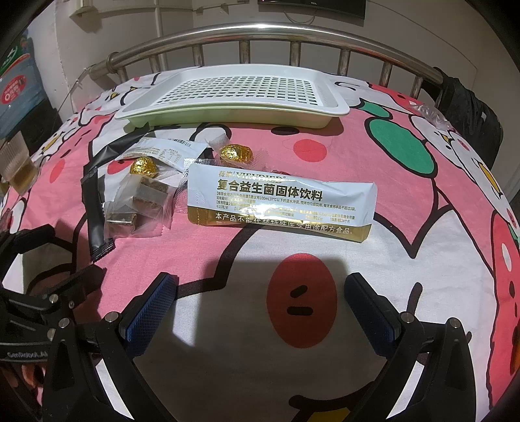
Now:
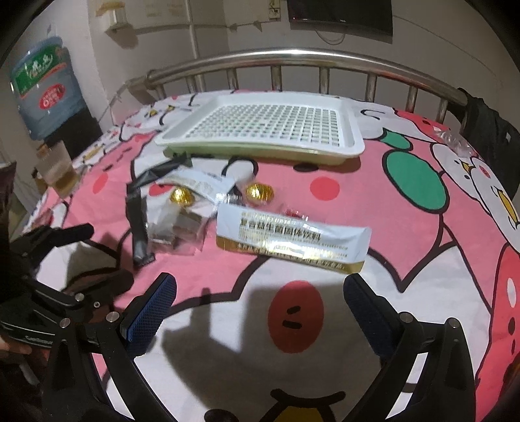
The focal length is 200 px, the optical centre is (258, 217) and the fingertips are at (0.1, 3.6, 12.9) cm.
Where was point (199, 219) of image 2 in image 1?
[165, 189]
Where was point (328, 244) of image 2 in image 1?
[331, 205]
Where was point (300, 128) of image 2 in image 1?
[275, 91]
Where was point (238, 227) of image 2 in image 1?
[216, 191]
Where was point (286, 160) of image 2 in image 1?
[262, 124]
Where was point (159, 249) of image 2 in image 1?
[118, 232]
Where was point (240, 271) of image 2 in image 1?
[223, 249]
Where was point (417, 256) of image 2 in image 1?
[420, 220]
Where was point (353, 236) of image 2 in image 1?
[359, 192]
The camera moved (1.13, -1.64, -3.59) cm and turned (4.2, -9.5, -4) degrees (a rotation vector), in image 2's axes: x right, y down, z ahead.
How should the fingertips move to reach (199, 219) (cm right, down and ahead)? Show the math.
In image 1: (165, 189)
Lens distortion: too large to triangulate
Estimated depth ≈ 18.3 cm
Right of the camera = (x − centre x) × depth / focal length = (199 − 258) × 18.3 / 200 = -5.4 cm
Down from the camera = (y − centre y) × depth / focal length = (219 − 217) × 18.3 / 200 = 0.2 cm
From the fingertips = (right, down, depth) − fingertips = (-5.4, 0.2, 18.3) − (0.1, 3.6, 12.9) = (-5.5, -3.4, 5.4) cm
Between the fingers? no
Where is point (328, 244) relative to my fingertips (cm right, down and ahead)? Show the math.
In image 1: (331, 205)
Lens distortion: small
With the camera's turn undone = (331, 205) rotated by (-4.2, 9.5, 4) degrees = (372, 226)
Parallax in x = 372 − 328 = 44 px
Pixels from centre = 372 − 258 = 114 px
Depth = (focal length × move right − pixels from centre × move ahead) / parallax = (200 × 1.13 − 114 × (-3.59)) / 44 = (226 − (-409.26)) / 44 = 635.26 / 44 = 14.4 cm
Right of the camera ≈ 5.3 cm
Down from the camera ≈ 2.1 cm
From the fingertips = (right, down, depth) − fingertips = (5.3, 2.1, 14.4) − (0.1, 3.6, 12.9) = (5.2, -1.5, 1.5) cm
Between the fingers? no
